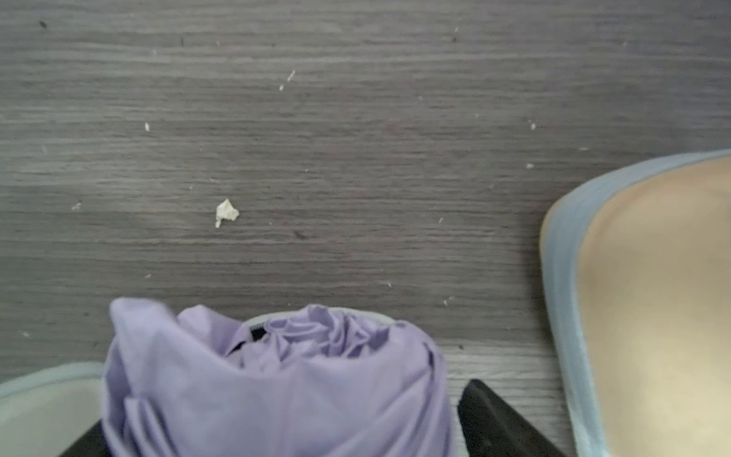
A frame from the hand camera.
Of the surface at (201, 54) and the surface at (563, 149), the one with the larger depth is the surface at (563, 149).
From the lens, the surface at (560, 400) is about 13.9cm away.
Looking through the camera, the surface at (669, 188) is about 9.3cm away.
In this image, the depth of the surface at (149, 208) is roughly 11.2cm.
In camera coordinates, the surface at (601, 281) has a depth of 9.5cm.
